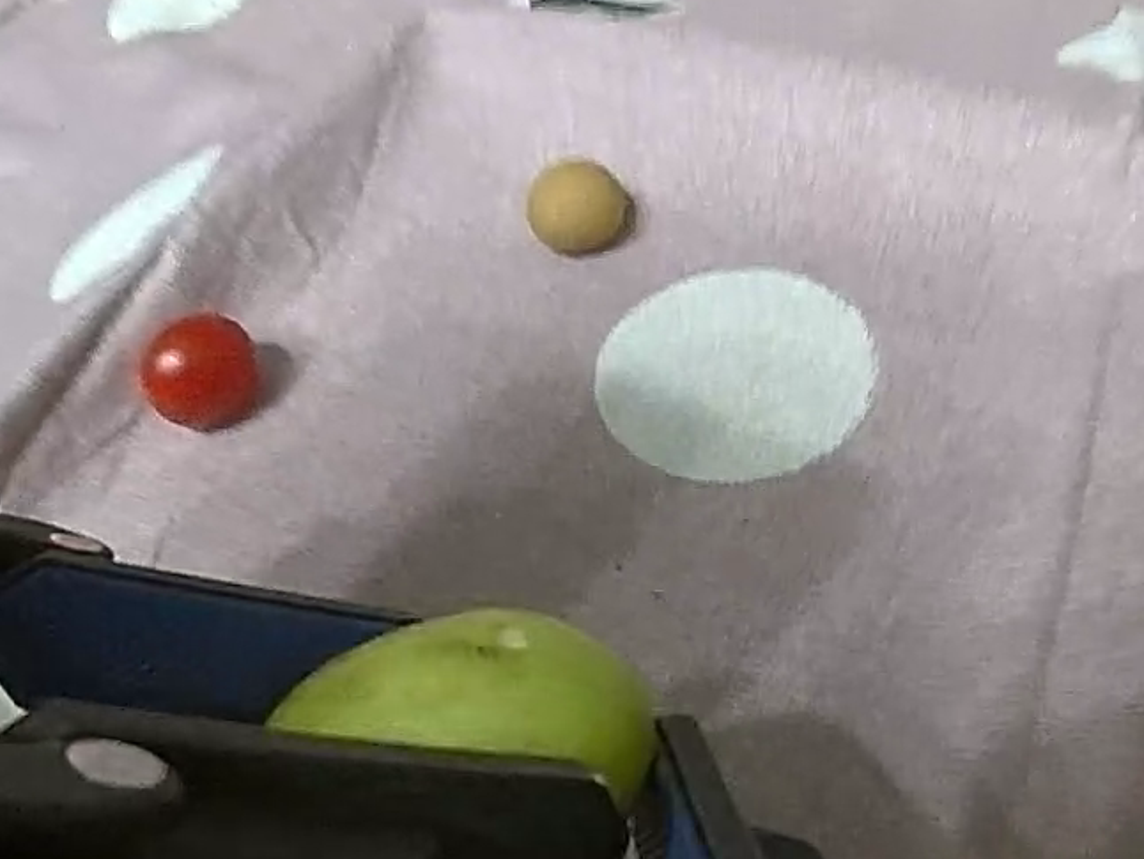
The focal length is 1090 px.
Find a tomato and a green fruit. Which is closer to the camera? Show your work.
Tomato: at (197, 374), depth ≈ 27.0 cm
Green fruit: at (532, 686), depth ≈ 10.1 cm
Compare the depths: 10.1 < 27.0
Closer to the camera: green fruit
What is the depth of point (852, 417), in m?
0.24
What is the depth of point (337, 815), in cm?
8.0
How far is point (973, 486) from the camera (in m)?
0.22
